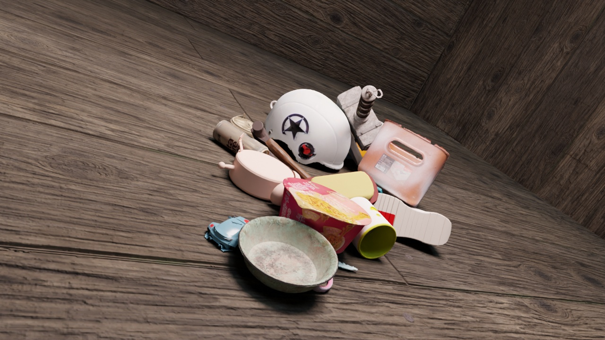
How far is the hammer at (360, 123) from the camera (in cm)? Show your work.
Opposite edges: (364, 86), (364, 150)
Real size across the line of sight ≈ 17.3 cm
Size in pixels = 150 − 86 = 64 px
Focal length ≈ 430 px
Distance from the camera = focal length × real size ÷ size in pixels = 430 × 17.3 ÷ 64 = 116.2 cm
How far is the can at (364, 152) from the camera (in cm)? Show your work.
Opposite edges: (380, 121), (359, 156)
Real size across the line of sight ≈ 13.9 cm
Size in pixels = √((380 − 359)² + (156 − 121)²) = 41 px
Distance from the camera = focal length × real size ÷ size in pixels = 430 × 13.9 ÷ 41 = 145.8 cm
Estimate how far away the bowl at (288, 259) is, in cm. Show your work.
Opposite edges: (242, 254), (337, 254)
Real size across the line of sight ≈ 14.5 cm
Size in pixels = 337 − 242 = 95 px
Distance from the camera = focal length × real size ÷ size in pixels = 430 × 14.5 ÷ 95 = 65.6 cm
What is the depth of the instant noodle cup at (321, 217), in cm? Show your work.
Opposite edges: (282, 182), (359, 232)
Real size across the line of sight ≈ 16.9 cm
Size in pixels = √((359 − 282)² + (232 − 182)²) = 92 px
Distance from the camera = focal length × real size ÷ size in pixels = 430 × 16.9 ÷ 92 = 79.0 cm
